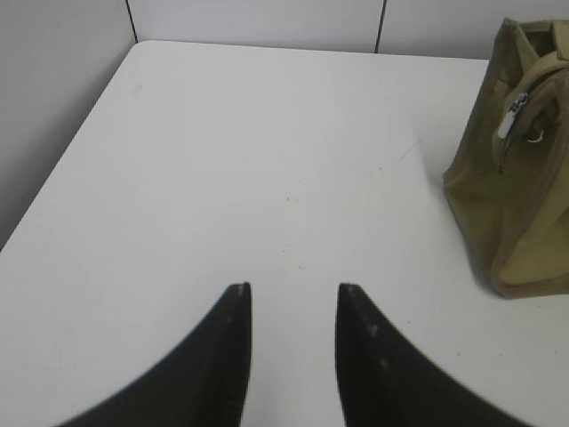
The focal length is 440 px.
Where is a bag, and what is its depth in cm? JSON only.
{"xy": [507, 178], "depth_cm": 37.4}
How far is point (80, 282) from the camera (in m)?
0.39
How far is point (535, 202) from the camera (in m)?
0.33
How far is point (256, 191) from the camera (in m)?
0.47
